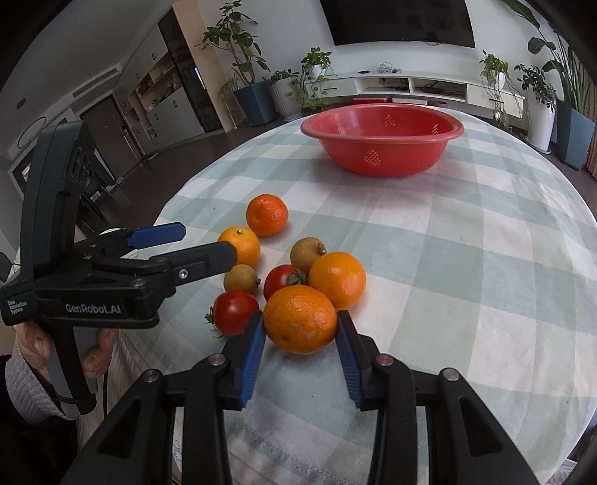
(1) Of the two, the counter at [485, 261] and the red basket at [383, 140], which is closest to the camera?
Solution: the counter
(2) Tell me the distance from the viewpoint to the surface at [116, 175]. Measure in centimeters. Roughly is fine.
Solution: 364 cm
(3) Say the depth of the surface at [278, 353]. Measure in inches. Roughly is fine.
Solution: 5 in
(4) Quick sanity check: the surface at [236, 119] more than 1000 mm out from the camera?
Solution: yes
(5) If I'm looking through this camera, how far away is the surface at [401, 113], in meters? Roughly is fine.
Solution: 0.26 m
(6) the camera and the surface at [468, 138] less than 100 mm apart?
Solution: no
